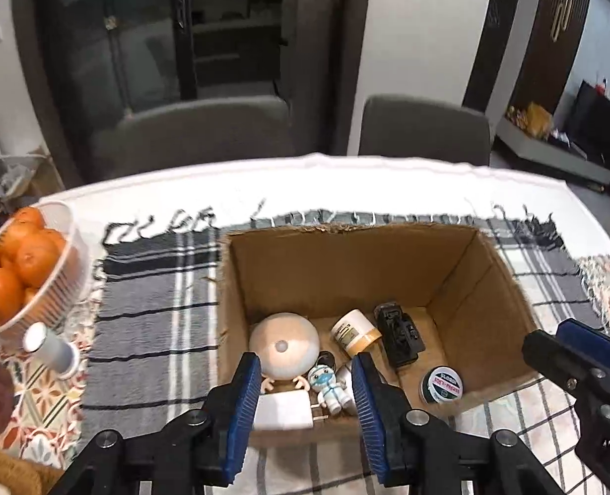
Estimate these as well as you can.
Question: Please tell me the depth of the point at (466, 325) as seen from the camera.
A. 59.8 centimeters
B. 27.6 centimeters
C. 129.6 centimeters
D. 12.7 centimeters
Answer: B. 27.6 centimeters

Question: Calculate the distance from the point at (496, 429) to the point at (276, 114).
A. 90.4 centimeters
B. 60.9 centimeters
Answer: B. 60.9 centimeters

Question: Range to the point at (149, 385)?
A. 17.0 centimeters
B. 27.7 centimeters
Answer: B. 27.7 centimeters

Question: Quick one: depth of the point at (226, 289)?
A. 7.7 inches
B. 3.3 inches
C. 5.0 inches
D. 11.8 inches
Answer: A. 7.7 inches

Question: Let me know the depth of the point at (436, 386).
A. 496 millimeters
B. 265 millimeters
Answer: B. 265 millimeters

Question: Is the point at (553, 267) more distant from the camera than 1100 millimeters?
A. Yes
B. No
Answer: B. No

